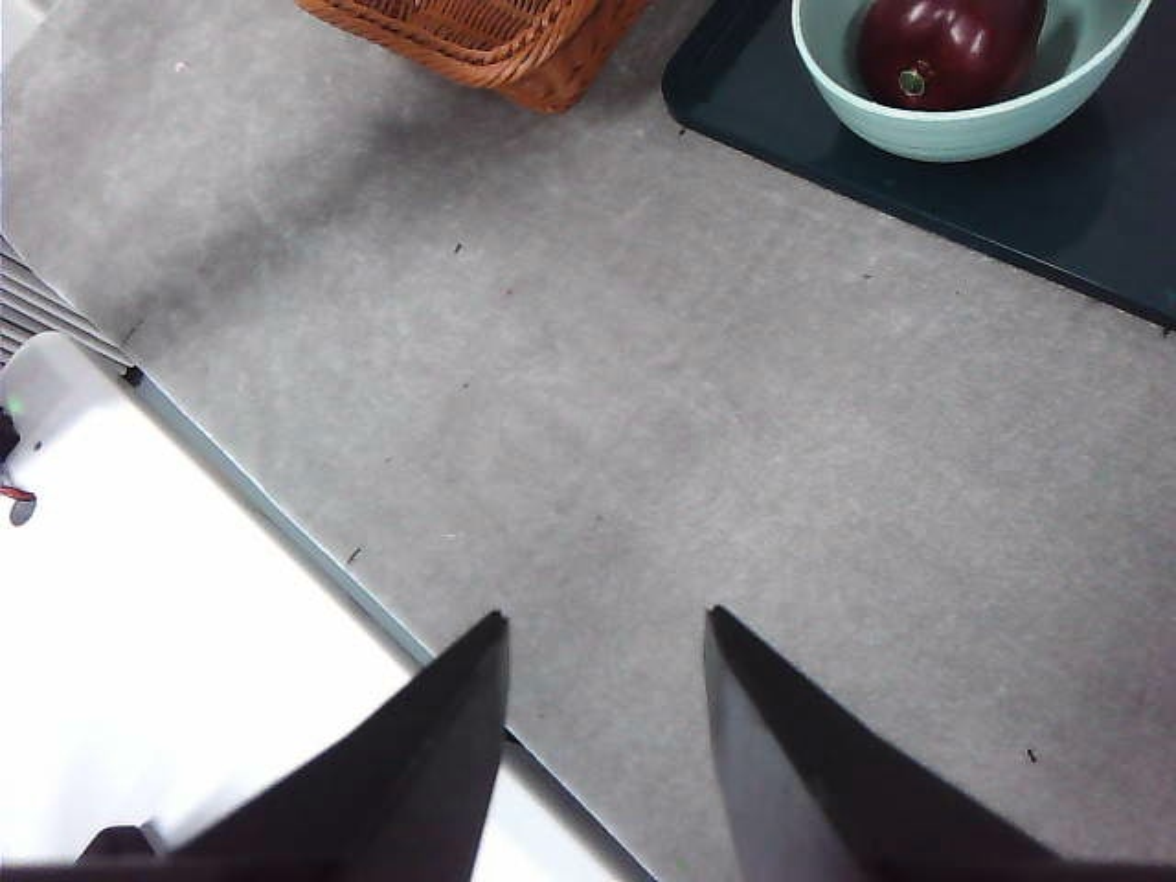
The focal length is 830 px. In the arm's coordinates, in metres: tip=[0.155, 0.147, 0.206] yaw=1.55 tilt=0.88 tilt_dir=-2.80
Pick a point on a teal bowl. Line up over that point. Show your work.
Teal bowl: at (1085, 41)
Where the gripper would land: (816, 743)
Error right in the image ≈ 0.129 m
Error up in the image ≈ 0.248 m
Image right, in the arm's axes = (cos(yaw), sin(yaw)) = (cos(1.55), sin(1.55)) = (0.021, 1.000)
Image up, in the arm's axes = (-sin(yaw), cos(yaw)) = (-1.000, 0.021)
Move = error right · image right + error up · image up = 0.129 · (0.021, 1.000) + 0.248 · (-1.000, 0.021) = (-0.245, 0.134) m
New position = tip + move = (0.155, 0.147) + (-0.245, 0.134) = (-0.090, 0.281) m
Length of the move = √((-0.245)² + 0.134²) = 0.279 m
Lined up before moving (within 0.02 m)? 0.279 ≥ 0.02, so no
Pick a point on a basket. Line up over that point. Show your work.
Basket: at (537, 50)
Where the gripper would land: (816, 743)
Error right in the image ≈ -0.078 m
Error up in the image ≈ 0.272 m
Image right, in the arm's axes = (cos(yaw), sin(yaw)) = (cos(1.55), sin(1.55)) = (0.021, 1.000)
Image up, in the arm's axes = (-sin(yaw), cos(yaw)) = (-1.000, 0.021)
Move = error right · image right + error up · image up = -0.078 · (0.021, 1.000) + 0.272 · (-1.000, 0.021) = (-0.274, -0.072) m
New position = tip + move = (0.155, 0.147) + (-0.274, -0.072) = (-0.119, 0.075) m
Length of the move = √((-0.274)² + (-0.072)²) = 0.283 m
Lined up before moving (within 0.02 m)? 0.283 ≥ 0.02, so no
